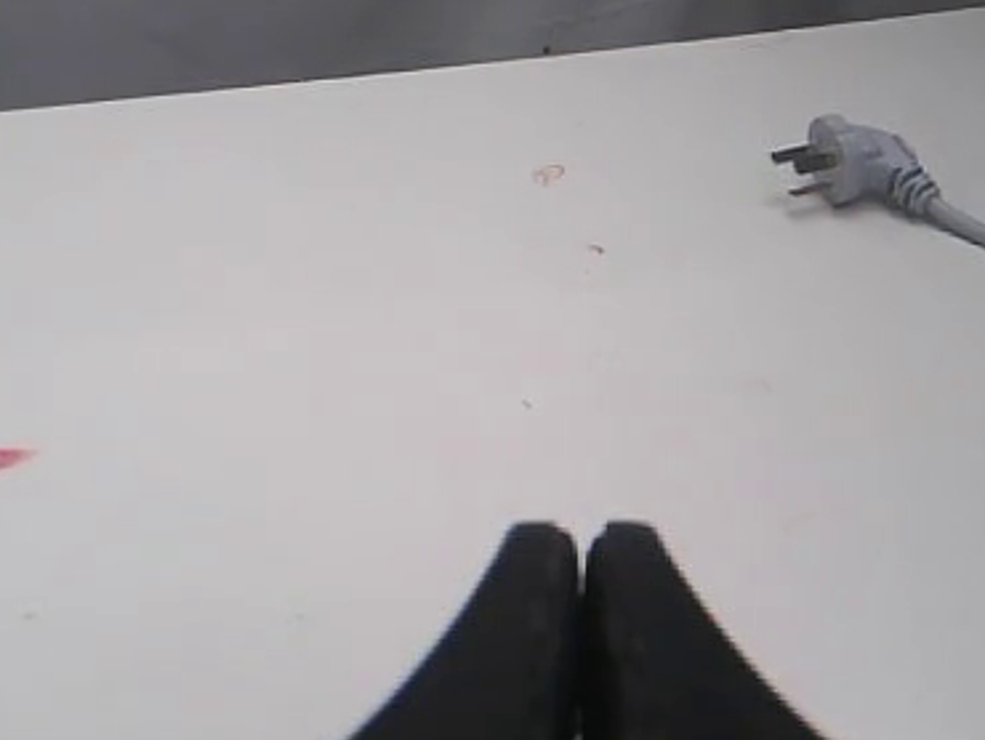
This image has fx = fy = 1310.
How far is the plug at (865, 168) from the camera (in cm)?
50.8
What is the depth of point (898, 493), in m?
0.386
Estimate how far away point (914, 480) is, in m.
0.391
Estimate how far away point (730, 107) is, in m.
0.609
